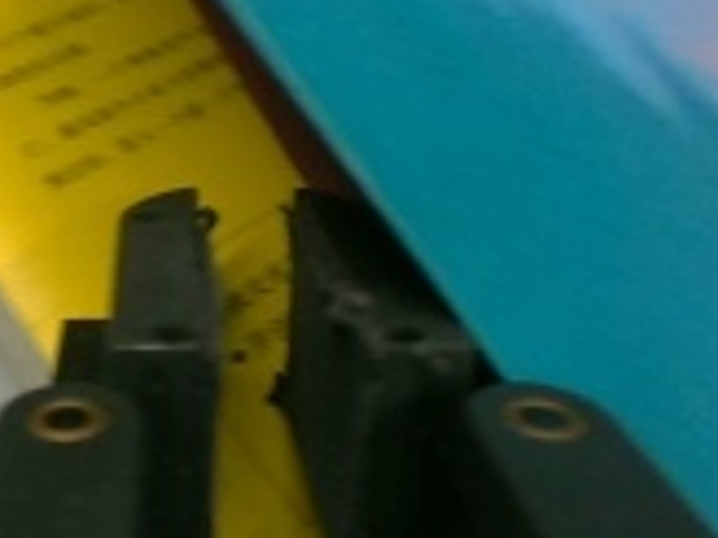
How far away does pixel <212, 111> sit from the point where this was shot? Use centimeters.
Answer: About 12.8 cm from the camera.
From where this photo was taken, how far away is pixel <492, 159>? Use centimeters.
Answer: It's about 8.4 cm away.
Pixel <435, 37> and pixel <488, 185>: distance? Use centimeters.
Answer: The distance is about 1.5 cm.
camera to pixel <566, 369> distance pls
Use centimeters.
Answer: 8.2 cm.
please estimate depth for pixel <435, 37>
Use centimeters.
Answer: It's roughly 8.7 cm from the lens.
